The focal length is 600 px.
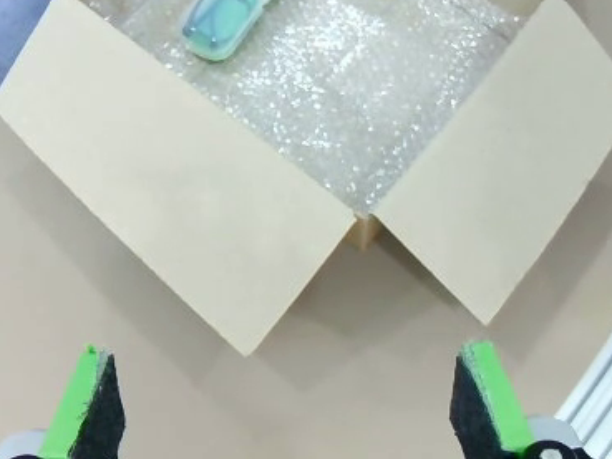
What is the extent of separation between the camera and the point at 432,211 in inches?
15.95

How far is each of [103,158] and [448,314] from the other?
0.306m

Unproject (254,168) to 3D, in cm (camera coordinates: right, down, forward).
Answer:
(-3.6, -4.4, 42.6)

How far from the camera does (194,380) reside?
478 mm

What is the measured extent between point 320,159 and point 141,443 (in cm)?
28.3

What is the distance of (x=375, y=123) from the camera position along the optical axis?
1.701 ft

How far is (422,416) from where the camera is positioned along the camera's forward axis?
0.460 meters

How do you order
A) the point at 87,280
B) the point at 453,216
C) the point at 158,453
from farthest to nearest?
the point at 87,280
the point at 158,453
the point at 453,216

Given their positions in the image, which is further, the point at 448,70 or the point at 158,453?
the point at 448,70

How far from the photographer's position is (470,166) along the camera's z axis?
412 mm

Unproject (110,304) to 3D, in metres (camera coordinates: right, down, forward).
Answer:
(-0.168, 0.066, 0.499)

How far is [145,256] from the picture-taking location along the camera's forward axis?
17.57 inches

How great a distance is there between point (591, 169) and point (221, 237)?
295 millimetres

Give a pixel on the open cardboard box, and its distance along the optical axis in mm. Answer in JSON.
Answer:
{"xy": [194, 188], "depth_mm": 438}

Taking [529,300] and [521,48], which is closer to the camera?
[521,48]

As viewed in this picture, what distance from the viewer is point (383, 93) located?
52.7 cm

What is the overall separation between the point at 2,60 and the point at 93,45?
1.447 m

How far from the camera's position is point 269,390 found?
473 millimetres
